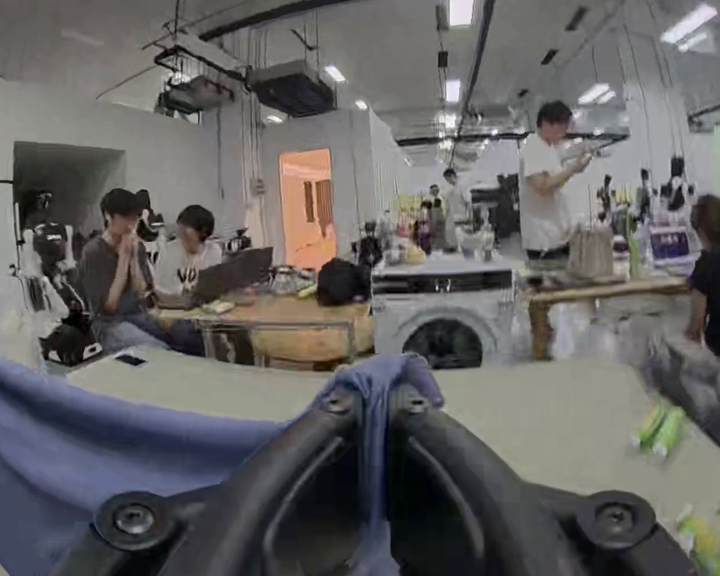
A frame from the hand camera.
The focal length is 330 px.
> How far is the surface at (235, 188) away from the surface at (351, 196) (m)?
2.28
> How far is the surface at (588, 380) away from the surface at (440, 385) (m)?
0.47
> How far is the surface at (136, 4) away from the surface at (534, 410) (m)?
7.34
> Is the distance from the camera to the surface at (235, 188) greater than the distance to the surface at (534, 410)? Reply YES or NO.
YES
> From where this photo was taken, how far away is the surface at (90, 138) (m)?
3.34
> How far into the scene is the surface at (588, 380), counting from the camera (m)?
0.83
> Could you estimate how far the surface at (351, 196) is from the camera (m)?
6.19
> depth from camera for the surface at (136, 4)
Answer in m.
3.43
